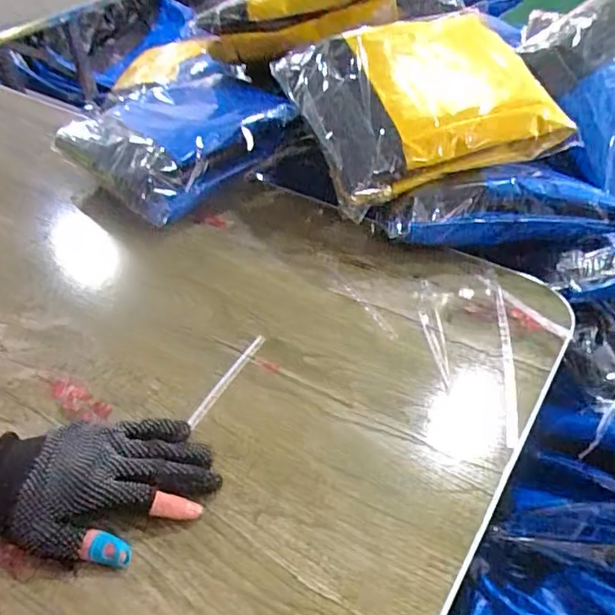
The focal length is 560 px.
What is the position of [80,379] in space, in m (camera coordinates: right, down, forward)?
(-0.205, 0.065, 0.505)

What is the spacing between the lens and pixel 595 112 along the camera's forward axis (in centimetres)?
74.8

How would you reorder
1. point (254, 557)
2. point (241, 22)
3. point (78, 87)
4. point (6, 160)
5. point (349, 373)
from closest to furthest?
point (254, 557) → point (349, 373) → point (241, 22) → point (6, 160) → point (78, 87)

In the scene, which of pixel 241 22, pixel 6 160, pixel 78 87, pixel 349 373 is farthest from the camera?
pixel 78 87

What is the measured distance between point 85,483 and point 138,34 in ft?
6.310

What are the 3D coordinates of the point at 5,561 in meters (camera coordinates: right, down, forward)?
(-0.212, 0.178, 0.392)

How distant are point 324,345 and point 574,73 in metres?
0.516

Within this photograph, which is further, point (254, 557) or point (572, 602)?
point (572, 602)

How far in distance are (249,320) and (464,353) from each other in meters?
0.211

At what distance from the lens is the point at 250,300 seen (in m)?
0.582

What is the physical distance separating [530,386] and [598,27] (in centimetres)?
60.9

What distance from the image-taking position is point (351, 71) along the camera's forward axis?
1.983 feet

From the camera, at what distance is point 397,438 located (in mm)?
466

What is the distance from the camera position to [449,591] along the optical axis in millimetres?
376

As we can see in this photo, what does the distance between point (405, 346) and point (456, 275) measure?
0.404ft

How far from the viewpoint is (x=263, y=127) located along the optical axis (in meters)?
0.697

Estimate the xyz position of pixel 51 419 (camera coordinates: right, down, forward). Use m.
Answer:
(-0.221, 0.096, 0.482)

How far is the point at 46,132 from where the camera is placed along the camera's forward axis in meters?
0.824

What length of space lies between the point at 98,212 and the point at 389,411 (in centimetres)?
45.0

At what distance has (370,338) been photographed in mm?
543

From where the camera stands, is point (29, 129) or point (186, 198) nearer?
point (186, 198)

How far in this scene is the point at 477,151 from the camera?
0.614 m

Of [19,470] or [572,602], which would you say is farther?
[572,602]
